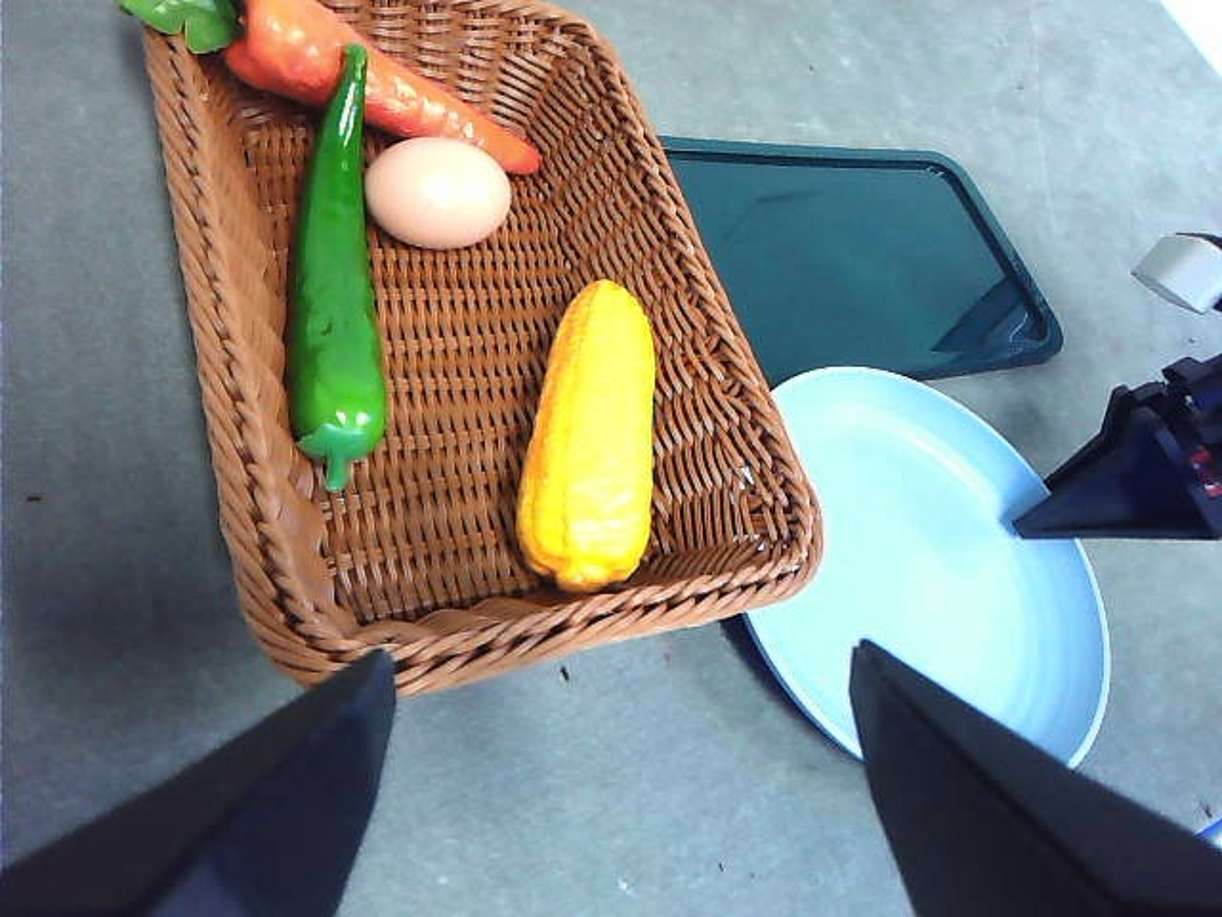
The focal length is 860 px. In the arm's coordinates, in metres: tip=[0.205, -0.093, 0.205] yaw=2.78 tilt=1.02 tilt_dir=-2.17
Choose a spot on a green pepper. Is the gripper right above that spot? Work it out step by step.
Green pepper: pixel (335, 287)
Going straight down, the gripper lands at: (414, 893)
Gap right in the image ≈ -0.063 m
Gap up in the image ≈ 0.189 m
Image right, in the arm's axes = (cos(yaw), sin(yaw)) = (cos(2.78), sin(2.78)) = (-0.935, 0.354)
Image up, in the arm's axes = (-sin(yaw), cos(yaw)) = (-0.354, -0.935)
Move = gap right · image right + gap up · image up = -0.063 · (-0.935, 0.354) + 0.189 · (-0.354, -0.935) = (-0.008, -0.199) m
New position = tip + move = (0.205, -0.093) + (-0.008, -0.199) = (0.197, -0.292) m
Distance to move = √((-0.008)² + (-0.199)²) = 0.199 m
Lined up (within 0.02 m)? 0.199 ≥ 0.02, so no
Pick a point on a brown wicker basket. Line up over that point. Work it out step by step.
Brown wicker basket: pixel (461, 648)
Going straight down, the gripper lands at: (414, 893)
Gap right in the image ≈ -0.005 m (as if seen from straight overhead; perspective puts the point's pixel right of the landing spot)
Gap up in the image ≈ 0.050 m
Image right, in the arm's axes = (cos(yaw), sin(yaw)) = (cos(2.78), sin(2.78)) = (-0.935, 0.354)
Image up, in the arm's axes = (-sin(yaw), cos(yaw)) = (-0.354, -0.935)
Move = gap right · image right + gap up · image up = -0.005 · (-0.935, 0.354) + 0.050 · (-0.354, -0.935) = (-0.013, -0.049) m
New position = tip + move = (0.205, -0.093) + (-0.013, -0.049) = (0.192, -0.142) m
Distance to move = √((-0.013)² + (-0.049)²) = 0.051 m
Lined up to begin with (within 0.02 m)? 0.051 ≥ 0.02, so no
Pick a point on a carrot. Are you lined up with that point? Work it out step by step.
Carrot: pixel (417, 104)
Going straight down, the gripper lands at: (414, 893)
Gap right in the image ≈ -0.049 m
Gap up in the image ≈ 0.290 m
Image right, in the arm's axes = (cos(yaw), sin(yaw)) = (cos(2.78), sin(2.78)) = (-0.935, 0.354)
Image up, in the arm's axes = (-sin(yaw), cos(yaw)) = (-0.354, -0.935)
Move = gap right · image right + gap up · image up = -0.049 · (-0.935, 0.354) + 0.290 · (-0.354, -0.935) = (-0.057, -0.288) m
New position = tip + move = (0.205, -0.093) + (-0.057, -0.288) = (0.148, -0.381) m
Distance to move = √((-0.057)² + (-0.288)²) = 0.294 m
Lined up (within 0.02 m)? 0.294 ≥ 0.02, so no
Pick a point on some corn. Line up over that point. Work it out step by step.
Corn: pixel (589, 436)
Going straight down, the gripper lands at: (414, 893)
Gap right in the image ≈ 0.033 m
Gap up in the image ≈ 0.140 m
Image right, in the arm's axes = (cos(yaw), sin(yaw)) = (cos(2.78), sin(2.78)) = (-0.935, 0.354)
Image up, in the arm's axes = (-sin(yaw), cos(yaw)) = (-0.354, -0.935)
Move = gap right · image right + gap up · image up = 0.033 · (-0.935, 0.354) + 0.140 · (-0.354, -0.935) = (-0.080, -0.119) m
New position = tip + move = (0.205, -0.093) + (-0.080, -0.119) = (0.125, -0.212) m
Distance to move = √((-0.080)² + (-0.119)²) = 0.143 m
Lined up to begin with (within 0.02 m)? 0.143 ≥ 0.02, so no
